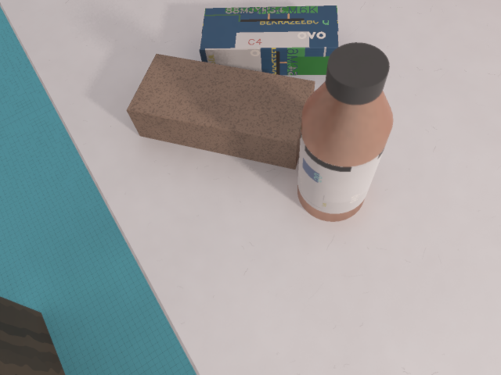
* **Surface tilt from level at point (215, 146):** 90°
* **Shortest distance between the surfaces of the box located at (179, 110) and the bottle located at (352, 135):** 0.3 in
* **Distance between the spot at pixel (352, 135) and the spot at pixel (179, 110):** 6.1 in
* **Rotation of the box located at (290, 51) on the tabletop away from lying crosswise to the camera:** 3°
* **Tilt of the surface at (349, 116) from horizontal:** 64°
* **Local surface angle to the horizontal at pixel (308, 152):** 90°
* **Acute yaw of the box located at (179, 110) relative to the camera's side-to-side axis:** 16°
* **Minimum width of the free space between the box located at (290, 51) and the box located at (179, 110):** 0.6 in
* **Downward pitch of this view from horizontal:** 62°
